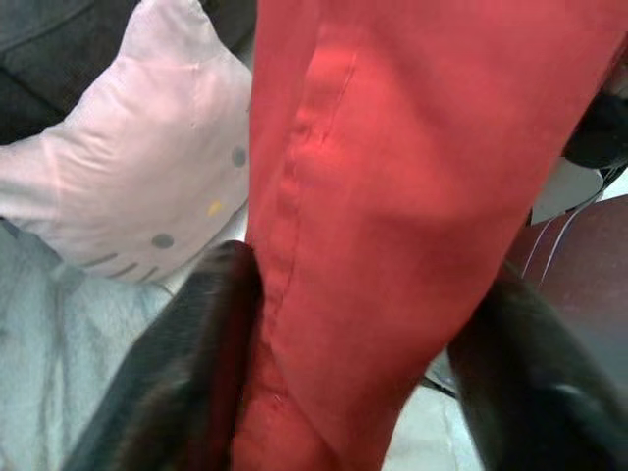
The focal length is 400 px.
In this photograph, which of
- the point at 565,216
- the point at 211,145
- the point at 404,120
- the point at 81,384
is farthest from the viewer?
the point at 81,384

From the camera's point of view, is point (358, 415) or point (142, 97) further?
point (142, 97)

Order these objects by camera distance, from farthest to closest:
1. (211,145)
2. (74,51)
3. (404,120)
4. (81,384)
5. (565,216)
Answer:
(81,384) → (211,145) → (74,51) → (565,216) → (404,120)

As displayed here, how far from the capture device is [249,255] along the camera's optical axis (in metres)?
0.084

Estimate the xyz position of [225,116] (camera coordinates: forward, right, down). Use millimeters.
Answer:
(596, -138, -175)

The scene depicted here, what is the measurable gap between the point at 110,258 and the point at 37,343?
0.959ft

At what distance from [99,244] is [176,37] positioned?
12.48 inches

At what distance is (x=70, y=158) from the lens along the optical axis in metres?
0.504

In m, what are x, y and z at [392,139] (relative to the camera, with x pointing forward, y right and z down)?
(0.059, 0.011, -0.014)

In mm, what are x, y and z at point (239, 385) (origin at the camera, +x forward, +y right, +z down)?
(70, -14, 26)

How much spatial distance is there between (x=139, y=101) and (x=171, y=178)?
0.372 ft

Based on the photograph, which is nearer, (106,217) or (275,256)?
(275,256)

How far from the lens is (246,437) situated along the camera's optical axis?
0.069 metres

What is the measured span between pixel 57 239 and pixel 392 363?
650 mm

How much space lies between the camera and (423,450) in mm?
587

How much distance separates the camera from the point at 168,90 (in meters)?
0.525

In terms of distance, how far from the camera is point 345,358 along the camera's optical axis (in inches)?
2.46

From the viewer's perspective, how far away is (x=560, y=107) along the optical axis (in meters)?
0.056

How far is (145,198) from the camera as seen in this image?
0.577m

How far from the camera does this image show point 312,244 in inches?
2.50

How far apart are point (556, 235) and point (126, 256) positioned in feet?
2.052

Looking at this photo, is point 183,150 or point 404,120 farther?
point 183,150
